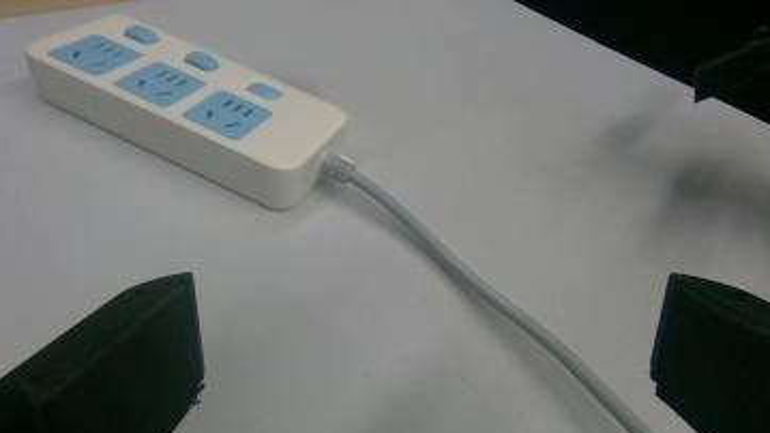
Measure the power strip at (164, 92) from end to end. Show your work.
Physical span ≈ 16.5 cm
Edges: (46, 38), (318, 164)
Span in the image = √((318 - 46)² + (164 - 38)²) = 300 px
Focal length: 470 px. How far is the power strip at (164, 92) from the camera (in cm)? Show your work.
Distance from the camera = focal length × physical span / span in the image = 470 × 16.5 / 300 = 25.9 cm
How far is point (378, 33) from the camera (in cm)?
41.5
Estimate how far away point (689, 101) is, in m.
0.47
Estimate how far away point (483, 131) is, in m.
0.34
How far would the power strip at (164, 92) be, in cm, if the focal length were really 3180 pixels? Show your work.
Distance from the camera = focal length × physical span / span in the image = 3180 × 16.5 / 300 = 174.9 cm
